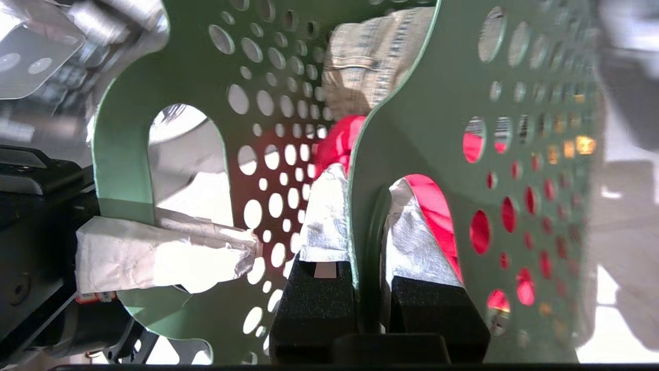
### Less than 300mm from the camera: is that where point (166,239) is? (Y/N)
Y.

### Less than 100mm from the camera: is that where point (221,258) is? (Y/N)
N.

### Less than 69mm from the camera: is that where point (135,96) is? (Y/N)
N.

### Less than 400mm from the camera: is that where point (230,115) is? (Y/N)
Y.

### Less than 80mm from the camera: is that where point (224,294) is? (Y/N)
N.

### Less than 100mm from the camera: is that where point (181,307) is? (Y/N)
N.

